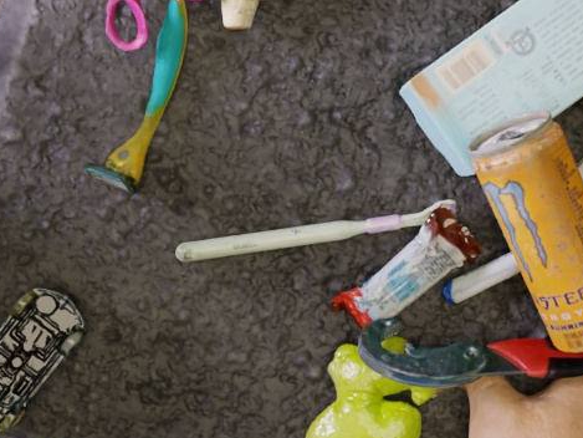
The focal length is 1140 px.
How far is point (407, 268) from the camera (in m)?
0.740
